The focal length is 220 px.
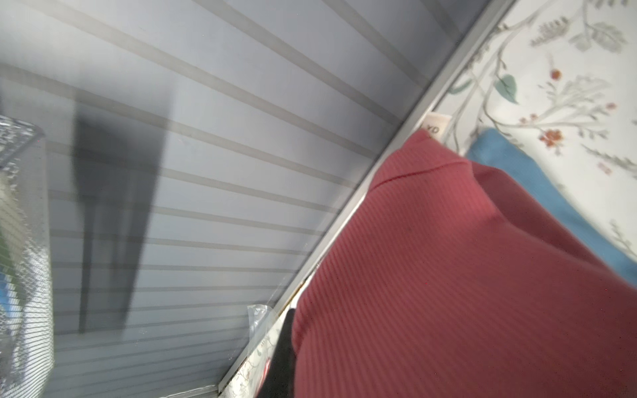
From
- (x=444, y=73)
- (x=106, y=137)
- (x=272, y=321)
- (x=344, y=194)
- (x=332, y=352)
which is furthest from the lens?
(x=272, y=321)

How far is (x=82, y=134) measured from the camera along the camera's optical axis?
0.213 metres

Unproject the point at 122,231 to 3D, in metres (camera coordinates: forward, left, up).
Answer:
(0.287, 0.239, -0.043)

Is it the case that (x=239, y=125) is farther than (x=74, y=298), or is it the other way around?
(x=74, y=298)

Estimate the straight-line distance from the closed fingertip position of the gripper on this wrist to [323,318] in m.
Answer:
0.013

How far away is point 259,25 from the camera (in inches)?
7.92

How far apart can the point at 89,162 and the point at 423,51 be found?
1.255ft

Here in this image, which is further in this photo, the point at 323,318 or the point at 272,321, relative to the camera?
the point at 272,321

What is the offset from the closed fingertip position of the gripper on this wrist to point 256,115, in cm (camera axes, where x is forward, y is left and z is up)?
(15.1, 5.8, 13.3)

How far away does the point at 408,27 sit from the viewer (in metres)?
0.239

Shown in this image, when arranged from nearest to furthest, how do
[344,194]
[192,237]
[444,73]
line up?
[444,73]
[192,237]
[344,194]

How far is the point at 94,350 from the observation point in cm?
41.8

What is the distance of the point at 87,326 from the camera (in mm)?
372

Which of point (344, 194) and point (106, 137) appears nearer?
point (106, 137)

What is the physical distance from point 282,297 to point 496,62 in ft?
1.600

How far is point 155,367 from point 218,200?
0.504 metres

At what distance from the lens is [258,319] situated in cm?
50.4

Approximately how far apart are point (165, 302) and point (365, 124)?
17.10 inches

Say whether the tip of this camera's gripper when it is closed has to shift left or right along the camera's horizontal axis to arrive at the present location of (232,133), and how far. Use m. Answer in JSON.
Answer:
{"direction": "left", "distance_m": 0.087}

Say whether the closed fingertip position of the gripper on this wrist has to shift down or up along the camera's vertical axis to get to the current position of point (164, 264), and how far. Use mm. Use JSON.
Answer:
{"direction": "down", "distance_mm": 48}

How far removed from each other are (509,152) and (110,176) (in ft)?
1.290

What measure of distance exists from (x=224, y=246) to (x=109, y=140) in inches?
7.65

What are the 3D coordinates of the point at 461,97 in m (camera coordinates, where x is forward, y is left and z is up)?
(0.248, -0.170, 0.102)

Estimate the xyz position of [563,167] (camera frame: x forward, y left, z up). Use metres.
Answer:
(0.175, -0.200, 0.021)

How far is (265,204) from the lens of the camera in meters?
0.326

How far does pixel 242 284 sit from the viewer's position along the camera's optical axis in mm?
433

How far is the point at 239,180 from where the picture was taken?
0.947ft
